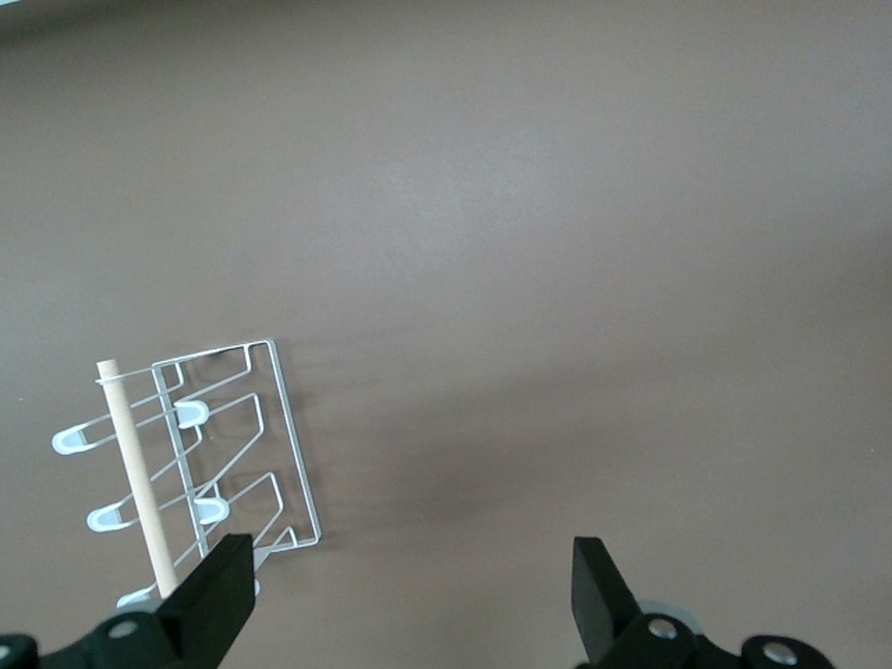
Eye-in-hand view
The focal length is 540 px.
In 3D, how far are the fingertips from the pale dowel seen at (116, 396)?
0.343 meters
